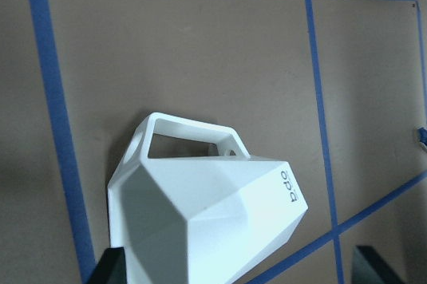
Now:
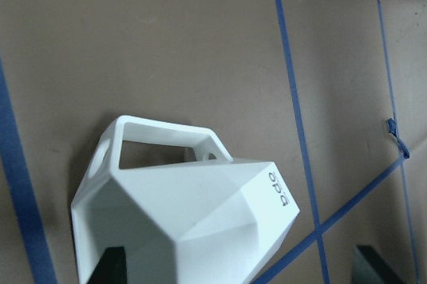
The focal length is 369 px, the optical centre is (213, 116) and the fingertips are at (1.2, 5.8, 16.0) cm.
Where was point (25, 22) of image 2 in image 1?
[79, 31]
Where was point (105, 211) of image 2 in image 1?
[135, 192]
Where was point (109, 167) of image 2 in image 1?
[140, 155]
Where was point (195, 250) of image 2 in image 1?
[205, 230]
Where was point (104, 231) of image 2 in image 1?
[133, 209]
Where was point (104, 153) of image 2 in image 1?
[137, 144]
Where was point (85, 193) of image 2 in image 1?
[119, 176]
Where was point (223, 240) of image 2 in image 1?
[230, 224]
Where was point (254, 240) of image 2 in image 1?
[259, 227]
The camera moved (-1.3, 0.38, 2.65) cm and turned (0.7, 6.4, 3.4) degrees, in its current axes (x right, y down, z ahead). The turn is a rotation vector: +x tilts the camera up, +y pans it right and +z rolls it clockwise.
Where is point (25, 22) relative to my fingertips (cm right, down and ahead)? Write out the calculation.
Same point in image 1: (79, 31)
Lens distortion: small
Corrected for the turn = (79, 31) rotated by (-0.7, -6.4, -3.4) degrees = (26, 41)
Shift in y = 41 − 22 = 19 px
Pixels from centre = 41 − 116 = -75 px
Depth = (focal length × move down − pixels from centre × move ahead) / shift = (369 × 0.38 − (-75) × 2.65) / 19 = (140.22 − (-198.75)) / 19 = 338.97 / 19 = 17.8 cm
Right of the camera = (x − centre x) × depth / focal length = (25 − 213) × 17.8 / 369 = -9.1 cm
Down from the camera = (y − centre y) × depth / focal length = (22 − 116) × 17.8 / 369 = -4.5 cm
Offset = (right, down, depth) − fingertips = (-9.1, -4.5, 17.8) − (1.2, 5.8, 16.0) = (-10.3, -10.3, 1.8) cm
Between the fingers? no
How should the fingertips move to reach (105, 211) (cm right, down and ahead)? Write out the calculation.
Same point in image 1: (135, 192)
Lens distortion: small, but the point shifts too little to triangulate reliably
Estimated depth ≈ 16.3 cm
Right of the camera = (x − centre x) × depth / focal length = (105 − 213) × 16.3 / 369 = -4.8 cm
Down from the camera = (y − centre y) × depth / focal length = (211 − 116) × 16.3 / 369 = 4.2 cm
Offset = (right, down, depth) − fingertips = (-4.8, 4.2, 16.3) − (1.2, 5.8, 16.0) = (-6.0, -1.6, 0.3) cm
Between the fingers? no
